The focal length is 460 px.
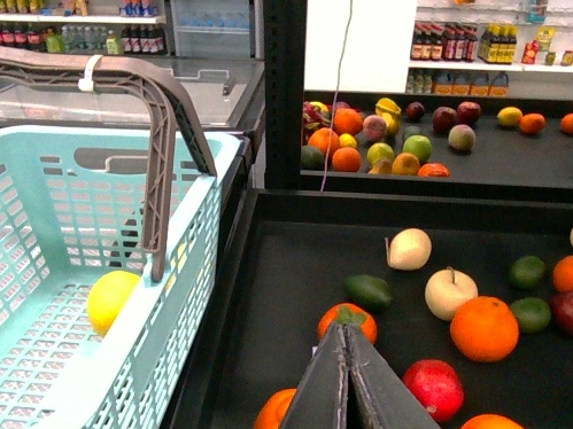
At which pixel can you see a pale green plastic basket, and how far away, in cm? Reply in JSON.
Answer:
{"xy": [59, 306], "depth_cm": 54.3}

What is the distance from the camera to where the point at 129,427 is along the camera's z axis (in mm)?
311

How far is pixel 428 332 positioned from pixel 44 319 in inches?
21.62

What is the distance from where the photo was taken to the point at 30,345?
48.8 cm

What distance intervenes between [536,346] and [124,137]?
66.8cm

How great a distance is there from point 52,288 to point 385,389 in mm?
585

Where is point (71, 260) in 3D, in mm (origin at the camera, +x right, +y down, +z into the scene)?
(-277, 60, 594)

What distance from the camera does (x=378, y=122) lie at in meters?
1.454

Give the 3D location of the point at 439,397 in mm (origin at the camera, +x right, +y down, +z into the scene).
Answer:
(190, 228, 550)

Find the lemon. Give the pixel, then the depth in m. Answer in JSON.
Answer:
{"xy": [113, 301], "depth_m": 0.460}

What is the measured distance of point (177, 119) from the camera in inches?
13.16

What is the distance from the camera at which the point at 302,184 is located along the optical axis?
1098 millimetres

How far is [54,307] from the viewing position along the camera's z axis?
54.5cm

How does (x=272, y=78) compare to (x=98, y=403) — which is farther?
(x=272, y=78)

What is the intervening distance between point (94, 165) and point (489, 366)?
60.7cm

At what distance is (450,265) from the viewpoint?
883 mm

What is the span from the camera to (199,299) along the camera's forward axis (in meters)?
0.477

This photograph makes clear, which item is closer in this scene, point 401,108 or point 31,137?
point 31,137

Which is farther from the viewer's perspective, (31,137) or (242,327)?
(242,327)
